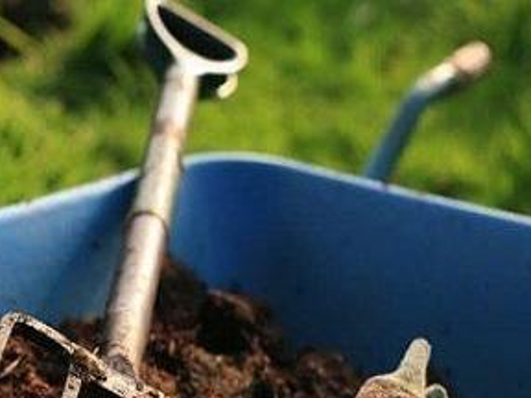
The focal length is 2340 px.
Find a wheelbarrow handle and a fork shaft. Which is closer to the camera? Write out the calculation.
Wheelbarrow handle: pixel (423, 100), depth ≈ 247.7 cm
Fork shaft: pixel (150, 223), depth ≈ 218.9 cm
Compare the depths: 218.9 < 247.7
Closer: fork shaft
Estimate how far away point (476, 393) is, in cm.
227.7
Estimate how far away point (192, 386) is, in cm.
215.0
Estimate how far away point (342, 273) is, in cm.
240.3
